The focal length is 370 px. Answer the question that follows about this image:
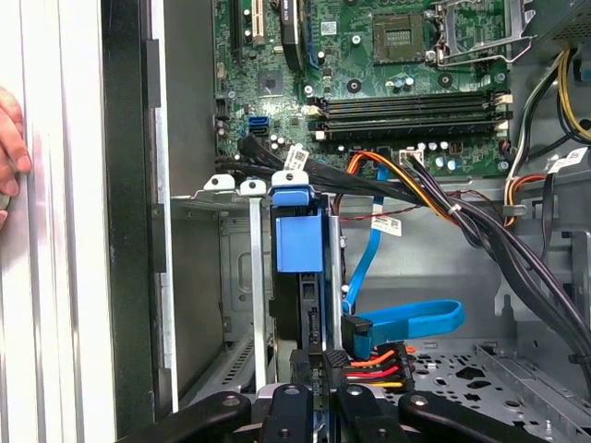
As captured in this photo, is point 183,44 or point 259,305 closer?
point 259,305

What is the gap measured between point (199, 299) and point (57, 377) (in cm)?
21.1

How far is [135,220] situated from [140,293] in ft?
0.108

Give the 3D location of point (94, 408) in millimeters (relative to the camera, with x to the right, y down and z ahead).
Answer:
(-195, 177, 353)

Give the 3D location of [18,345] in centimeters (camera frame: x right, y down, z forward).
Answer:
(-27.6, 11.9, 36.1)

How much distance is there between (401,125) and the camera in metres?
0.292

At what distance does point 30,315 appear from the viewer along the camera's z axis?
14.17 inches

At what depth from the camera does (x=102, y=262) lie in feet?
1.156

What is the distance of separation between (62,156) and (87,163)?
0.028m

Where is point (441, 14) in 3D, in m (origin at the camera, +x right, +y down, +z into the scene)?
(0.123, -0.177, 0.300)

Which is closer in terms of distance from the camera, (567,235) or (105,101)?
(105,101)

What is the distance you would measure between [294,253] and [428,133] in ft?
0.609

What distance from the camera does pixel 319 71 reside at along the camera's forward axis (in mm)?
314

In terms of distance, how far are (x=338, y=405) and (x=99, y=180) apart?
33.2cm

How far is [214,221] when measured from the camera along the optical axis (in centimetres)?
32.2

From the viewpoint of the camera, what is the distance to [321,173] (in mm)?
248

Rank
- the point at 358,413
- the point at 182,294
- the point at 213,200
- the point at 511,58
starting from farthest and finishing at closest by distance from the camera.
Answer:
the point at 511,58, the point at 182,294, the point at 213,200, the point at 358,413

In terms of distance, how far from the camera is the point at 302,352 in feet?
0.515

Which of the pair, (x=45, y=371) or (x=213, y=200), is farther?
(x=45, y=371)

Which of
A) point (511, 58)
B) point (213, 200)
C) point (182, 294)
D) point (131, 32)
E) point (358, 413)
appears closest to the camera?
point (358, 413)

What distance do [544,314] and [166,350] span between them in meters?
0.196

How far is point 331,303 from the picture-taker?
184 mm

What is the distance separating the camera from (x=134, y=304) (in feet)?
0.540
